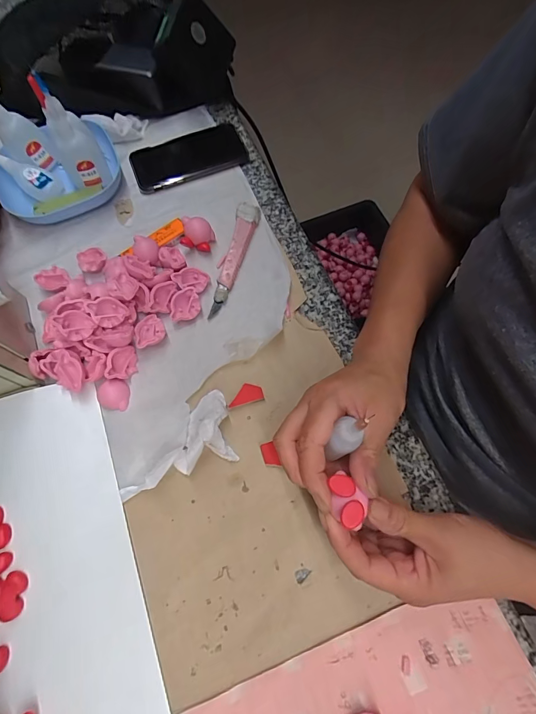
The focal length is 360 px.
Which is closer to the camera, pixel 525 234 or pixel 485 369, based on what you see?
pixel 525 234

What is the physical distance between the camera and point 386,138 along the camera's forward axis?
104.4 cm

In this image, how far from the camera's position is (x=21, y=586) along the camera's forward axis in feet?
0.884

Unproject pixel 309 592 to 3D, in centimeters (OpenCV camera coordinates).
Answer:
(3.2, 18.3, 28.1)

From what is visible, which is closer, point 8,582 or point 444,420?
point 8,582

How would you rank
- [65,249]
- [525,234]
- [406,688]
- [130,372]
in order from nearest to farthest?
[525,234], [406,688], [130,372], [65,249]

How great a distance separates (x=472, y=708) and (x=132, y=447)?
1.051 feet

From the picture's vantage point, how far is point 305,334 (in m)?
0.359

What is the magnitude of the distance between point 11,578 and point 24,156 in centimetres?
44.0

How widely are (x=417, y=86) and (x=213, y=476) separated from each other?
1220 millimetres

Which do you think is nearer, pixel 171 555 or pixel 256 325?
pixel 171 555

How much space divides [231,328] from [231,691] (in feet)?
0.946

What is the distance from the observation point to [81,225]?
420 mm

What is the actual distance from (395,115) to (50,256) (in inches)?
40.13

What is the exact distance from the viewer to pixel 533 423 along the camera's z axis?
251mm

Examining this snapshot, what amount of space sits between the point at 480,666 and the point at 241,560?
18.8 cm

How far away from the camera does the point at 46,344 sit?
0.359 meters

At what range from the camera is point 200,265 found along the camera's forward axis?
0.398 metres

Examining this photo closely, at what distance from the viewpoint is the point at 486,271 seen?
26.3 centimetres

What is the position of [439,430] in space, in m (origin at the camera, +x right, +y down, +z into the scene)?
(0.170, 0.073, 0.359)

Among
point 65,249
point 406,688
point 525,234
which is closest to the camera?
point 525,234

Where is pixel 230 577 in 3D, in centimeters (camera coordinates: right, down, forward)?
(-3.0, 17.5, 28.8)

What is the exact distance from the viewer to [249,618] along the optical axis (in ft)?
0.910
